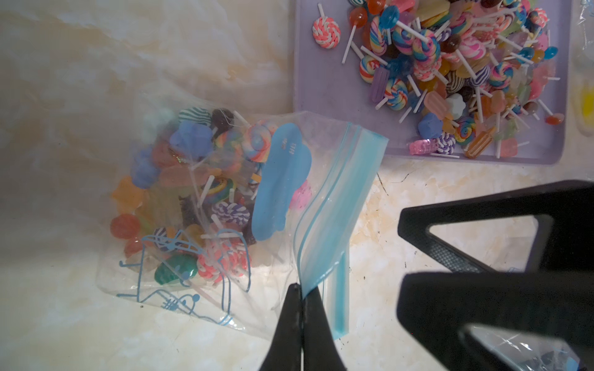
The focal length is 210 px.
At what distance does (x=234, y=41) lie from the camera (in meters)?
0.153

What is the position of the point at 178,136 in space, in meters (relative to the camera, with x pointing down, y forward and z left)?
(-0.026, 0.133, 0.077)

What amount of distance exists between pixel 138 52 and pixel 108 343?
17.9cm

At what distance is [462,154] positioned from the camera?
0.760 feet

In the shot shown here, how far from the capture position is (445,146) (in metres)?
0.217

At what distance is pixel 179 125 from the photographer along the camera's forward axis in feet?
0.444

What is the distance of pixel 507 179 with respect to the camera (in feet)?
0.855

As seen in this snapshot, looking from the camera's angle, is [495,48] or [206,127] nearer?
[206,127]

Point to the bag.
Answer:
[282,179]

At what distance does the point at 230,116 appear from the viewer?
0.143 metres

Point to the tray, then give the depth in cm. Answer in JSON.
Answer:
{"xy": [321, 97], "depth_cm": 17.5}

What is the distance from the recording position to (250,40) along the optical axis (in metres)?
0.157

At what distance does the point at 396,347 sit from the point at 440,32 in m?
0.281

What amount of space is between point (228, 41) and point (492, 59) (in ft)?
0.833

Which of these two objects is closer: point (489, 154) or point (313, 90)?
point (313, 90)

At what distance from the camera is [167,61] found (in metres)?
0.140

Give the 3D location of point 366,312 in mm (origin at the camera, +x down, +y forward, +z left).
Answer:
(120, 200, -66)

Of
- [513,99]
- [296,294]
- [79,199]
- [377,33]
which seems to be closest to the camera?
[296,294]

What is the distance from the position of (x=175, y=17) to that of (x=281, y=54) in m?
0.075
